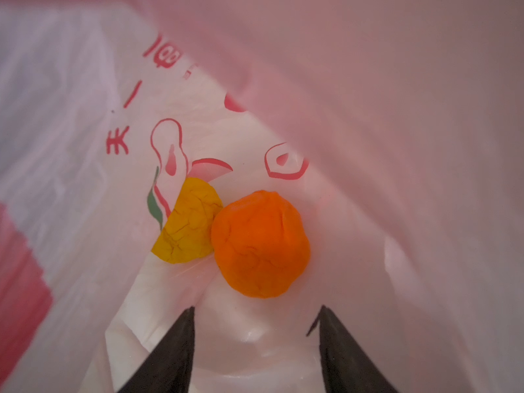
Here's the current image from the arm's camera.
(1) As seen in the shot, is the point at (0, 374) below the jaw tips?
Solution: yes
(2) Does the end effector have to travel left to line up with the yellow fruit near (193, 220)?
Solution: yes
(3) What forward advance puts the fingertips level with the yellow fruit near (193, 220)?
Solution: 0.089 m
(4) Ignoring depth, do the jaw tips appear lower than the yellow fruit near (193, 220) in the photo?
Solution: yes
